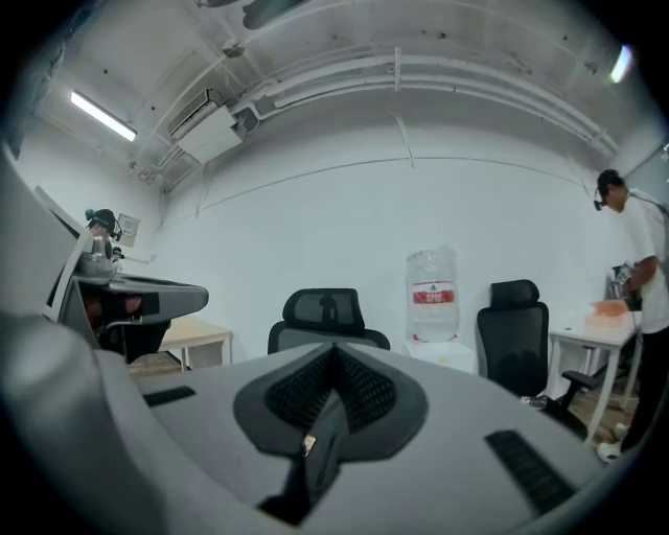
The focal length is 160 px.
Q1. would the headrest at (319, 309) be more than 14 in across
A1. no

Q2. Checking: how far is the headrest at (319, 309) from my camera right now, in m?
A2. approximately 0.614 m

